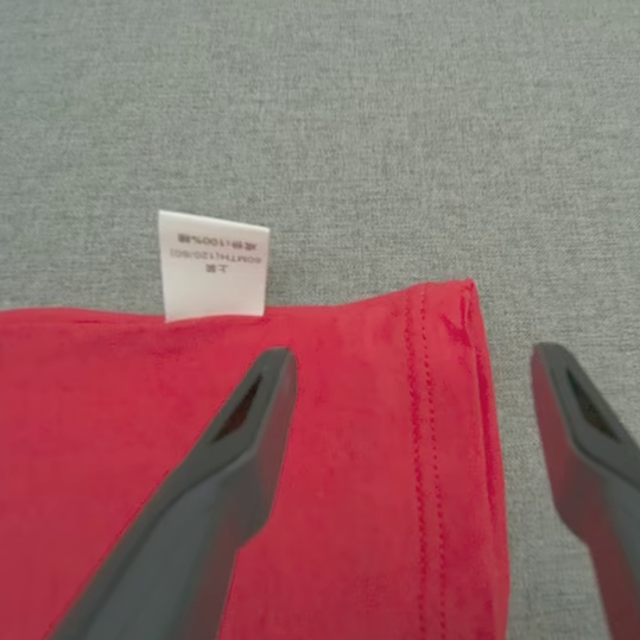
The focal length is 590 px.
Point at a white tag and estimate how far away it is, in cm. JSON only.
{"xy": [214, 251], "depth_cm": 14.6}
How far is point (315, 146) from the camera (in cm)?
19.4
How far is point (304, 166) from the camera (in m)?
0.190
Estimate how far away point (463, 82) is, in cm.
20.8
